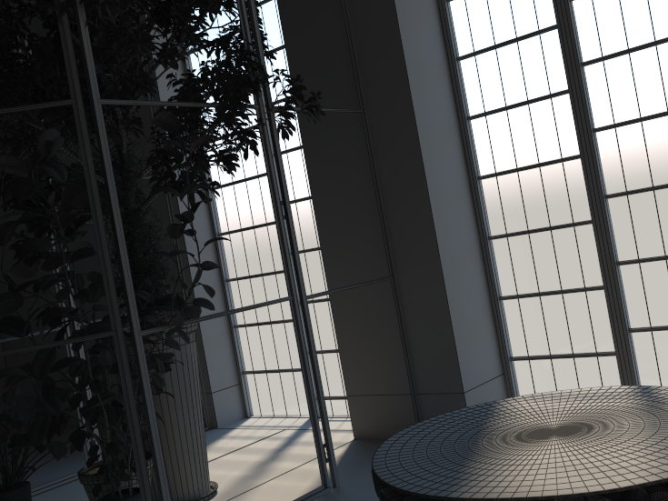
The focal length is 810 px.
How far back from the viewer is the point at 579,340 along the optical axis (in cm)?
523

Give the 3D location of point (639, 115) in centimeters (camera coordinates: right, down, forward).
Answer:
(184, -82, 481)

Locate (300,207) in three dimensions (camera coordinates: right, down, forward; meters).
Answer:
(-0.28, -0.35, 6.66)

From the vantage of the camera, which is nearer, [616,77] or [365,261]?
[616,77]

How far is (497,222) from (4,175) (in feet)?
10.2

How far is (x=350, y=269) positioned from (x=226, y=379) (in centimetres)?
216

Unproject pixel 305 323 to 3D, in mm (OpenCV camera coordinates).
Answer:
(-164, 423, 4705)

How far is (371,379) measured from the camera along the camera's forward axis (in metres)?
5.65

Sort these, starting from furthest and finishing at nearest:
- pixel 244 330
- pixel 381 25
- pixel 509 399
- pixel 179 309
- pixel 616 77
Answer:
pixel 244 330, pixel 381 25, pixel 616 77, pixel 509 399, pixel 179 309

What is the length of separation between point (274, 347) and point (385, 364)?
5.71ft

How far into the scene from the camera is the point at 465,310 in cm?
531

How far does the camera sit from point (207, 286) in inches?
156

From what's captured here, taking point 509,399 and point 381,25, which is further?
point 381,25

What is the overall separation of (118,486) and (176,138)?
1972mm

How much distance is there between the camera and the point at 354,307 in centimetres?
567

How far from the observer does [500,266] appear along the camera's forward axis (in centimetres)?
553

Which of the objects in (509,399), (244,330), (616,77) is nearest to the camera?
(509,399)

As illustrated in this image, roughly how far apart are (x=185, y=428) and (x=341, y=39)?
2742mm

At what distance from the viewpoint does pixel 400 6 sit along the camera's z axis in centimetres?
521

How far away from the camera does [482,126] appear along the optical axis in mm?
5499

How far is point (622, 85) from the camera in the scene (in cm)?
486

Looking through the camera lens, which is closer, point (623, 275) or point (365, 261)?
point (623, 275)

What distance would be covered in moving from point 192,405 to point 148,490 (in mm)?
1163
